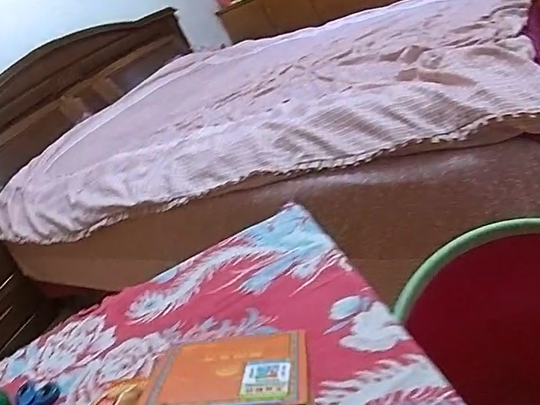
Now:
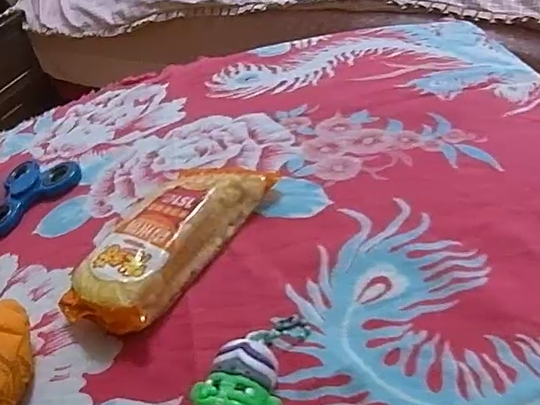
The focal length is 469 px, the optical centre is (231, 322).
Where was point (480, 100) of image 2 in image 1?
[281, 285]
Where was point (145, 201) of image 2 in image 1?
[93, 404]
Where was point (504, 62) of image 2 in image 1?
[308, 242]
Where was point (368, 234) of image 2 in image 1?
hidden
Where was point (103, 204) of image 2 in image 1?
out of view
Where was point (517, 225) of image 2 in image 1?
hidden
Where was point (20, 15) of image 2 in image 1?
out of view
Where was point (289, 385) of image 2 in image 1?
out of view
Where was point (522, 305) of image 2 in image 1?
out of view
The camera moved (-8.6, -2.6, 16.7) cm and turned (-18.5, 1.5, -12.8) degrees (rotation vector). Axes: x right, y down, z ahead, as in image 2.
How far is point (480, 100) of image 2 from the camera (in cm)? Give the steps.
In image 1: (281, 285)
Lens distortion: too large to triangulate
Depth ≈ 21.7 cm
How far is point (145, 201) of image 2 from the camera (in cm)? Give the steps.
In image 1: (93, 404)
Lens distortion: too large to triangulate
Depth ≈ 20.1 cm
